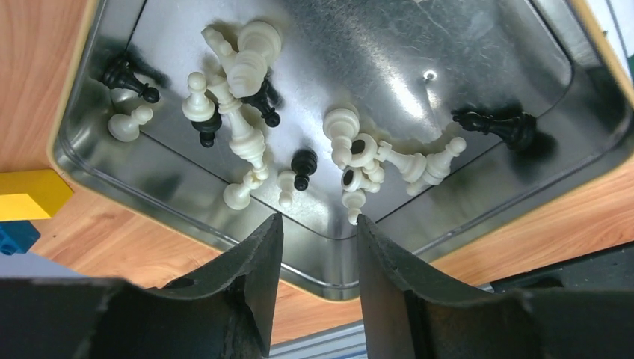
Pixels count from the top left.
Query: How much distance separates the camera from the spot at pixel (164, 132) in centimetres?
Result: 19
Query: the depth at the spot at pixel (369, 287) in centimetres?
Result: 10
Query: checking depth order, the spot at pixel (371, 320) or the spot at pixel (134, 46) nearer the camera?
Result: spot at pixel (371, 320)
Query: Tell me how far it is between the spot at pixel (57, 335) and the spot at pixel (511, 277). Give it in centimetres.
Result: 33
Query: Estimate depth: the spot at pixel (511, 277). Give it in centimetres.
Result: 28
